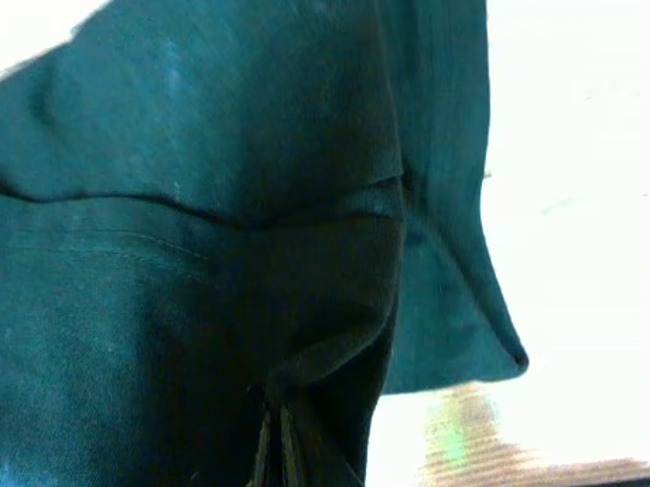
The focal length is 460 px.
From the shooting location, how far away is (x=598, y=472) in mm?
292

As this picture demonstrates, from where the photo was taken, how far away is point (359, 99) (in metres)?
0.172

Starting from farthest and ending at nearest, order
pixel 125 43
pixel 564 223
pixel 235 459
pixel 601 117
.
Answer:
1. pixel 564 223
2. pixel 601 117
3. pixel 125 43
4. pixel 235 459

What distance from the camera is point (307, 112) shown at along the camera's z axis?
17.2 cm

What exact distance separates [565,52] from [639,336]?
148mm

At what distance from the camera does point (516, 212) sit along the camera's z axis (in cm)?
20.8

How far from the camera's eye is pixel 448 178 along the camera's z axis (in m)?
0.192

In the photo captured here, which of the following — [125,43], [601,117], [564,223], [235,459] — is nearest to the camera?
[235,459]

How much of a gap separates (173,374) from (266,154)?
0.326 feet

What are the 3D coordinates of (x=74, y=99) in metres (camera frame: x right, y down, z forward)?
(-0.103, -0.060, 0.178)

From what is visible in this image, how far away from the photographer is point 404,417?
27.3 cm

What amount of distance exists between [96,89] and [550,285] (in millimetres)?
219

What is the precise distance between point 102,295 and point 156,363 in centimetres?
3.7

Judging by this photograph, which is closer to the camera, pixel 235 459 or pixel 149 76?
pixel 235 459

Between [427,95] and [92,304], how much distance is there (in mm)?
162

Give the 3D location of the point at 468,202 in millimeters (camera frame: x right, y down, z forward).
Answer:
(59, -17, 198)

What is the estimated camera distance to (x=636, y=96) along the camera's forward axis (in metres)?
0.184

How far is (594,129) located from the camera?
0.190 meters

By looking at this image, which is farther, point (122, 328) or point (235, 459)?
point (122, 328)

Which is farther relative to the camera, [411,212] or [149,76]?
[411,212]

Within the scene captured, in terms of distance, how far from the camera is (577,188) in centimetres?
20.2

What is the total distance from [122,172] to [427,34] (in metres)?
0.131

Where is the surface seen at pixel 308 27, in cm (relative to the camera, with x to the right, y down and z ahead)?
(-0.6, -7.7, 16.2)
